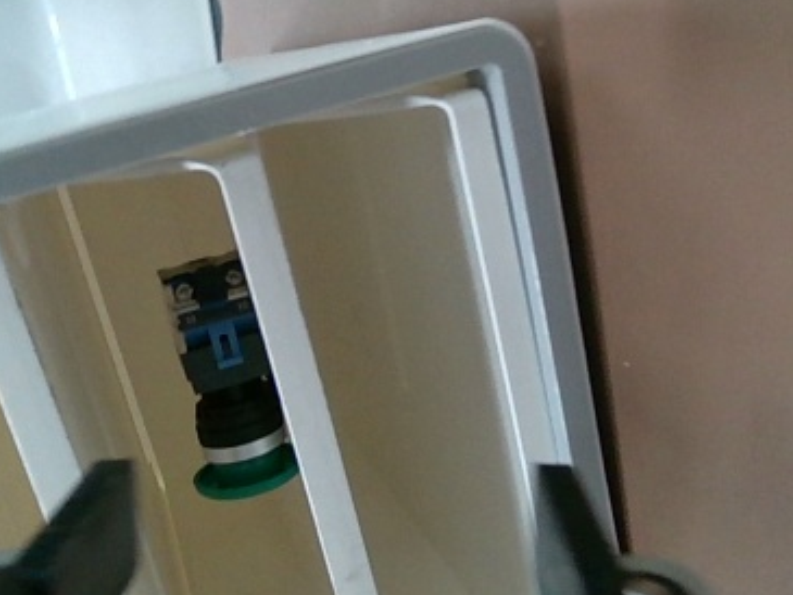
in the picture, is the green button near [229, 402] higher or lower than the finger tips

higher

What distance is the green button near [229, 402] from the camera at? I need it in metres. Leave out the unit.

0.278

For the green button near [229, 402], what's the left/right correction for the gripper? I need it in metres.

left 0.041

